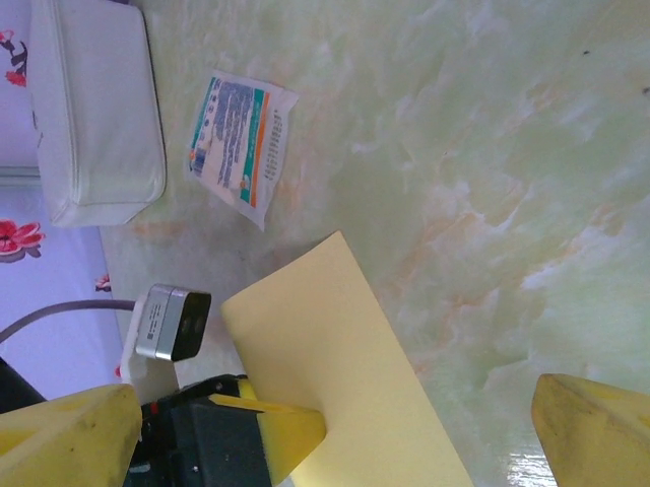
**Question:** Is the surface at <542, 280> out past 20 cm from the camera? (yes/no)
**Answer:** No

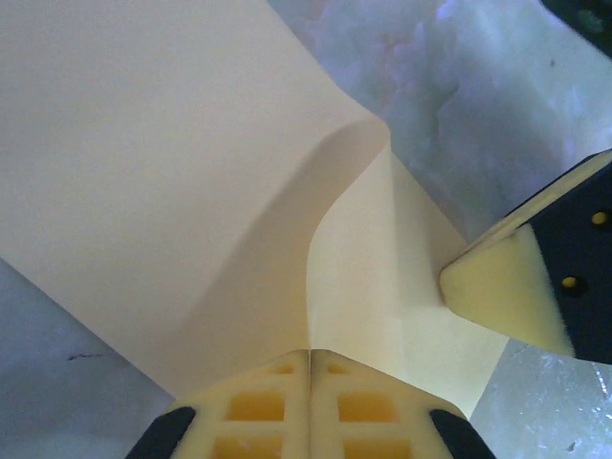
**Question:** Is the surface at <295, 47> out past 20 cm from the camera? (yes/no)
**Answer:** No

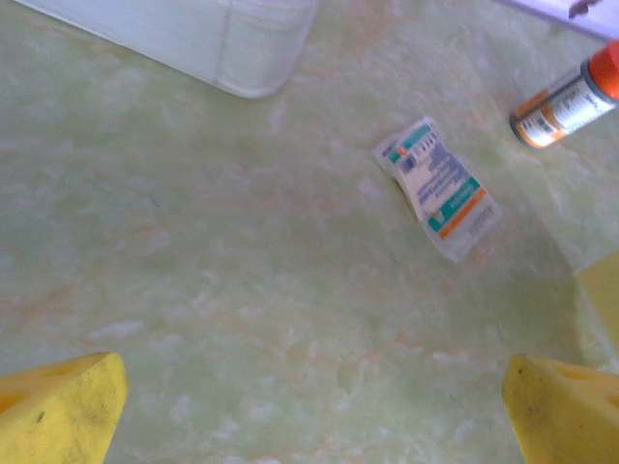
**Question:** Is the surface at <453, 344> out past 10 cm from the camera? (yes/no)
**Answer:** Yes

